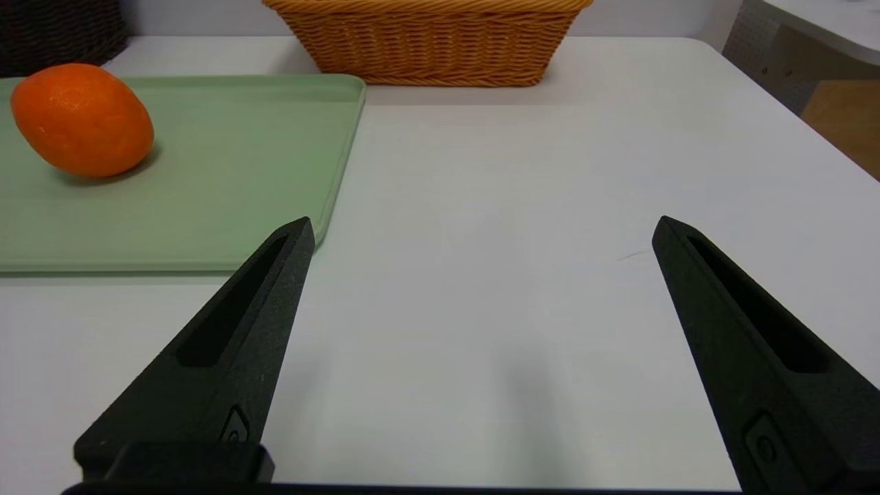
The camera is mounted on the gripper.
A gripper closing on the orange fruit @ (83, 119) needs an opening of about 7.2 centimeters.
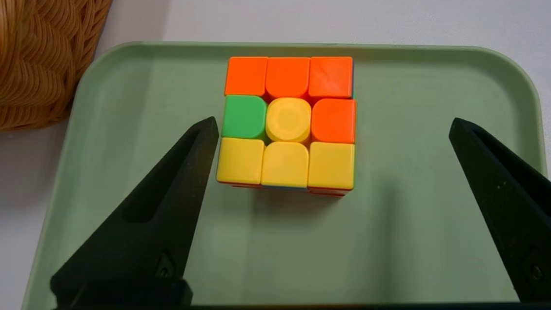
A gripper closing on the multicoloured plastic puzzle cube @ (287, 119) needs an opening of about 5.4 centimeters.
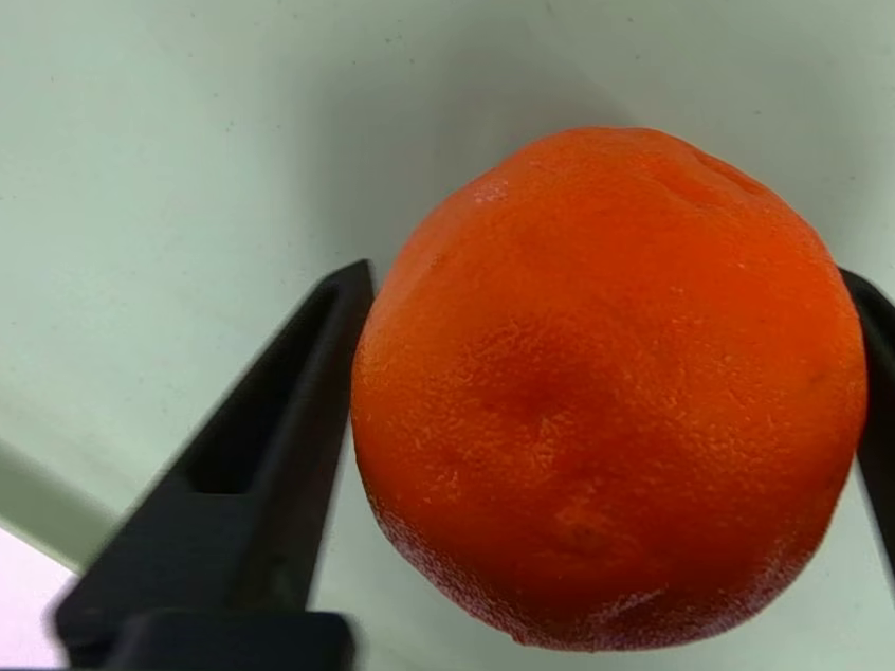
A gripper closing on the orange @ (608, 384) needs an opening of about 5.8 centimeters.
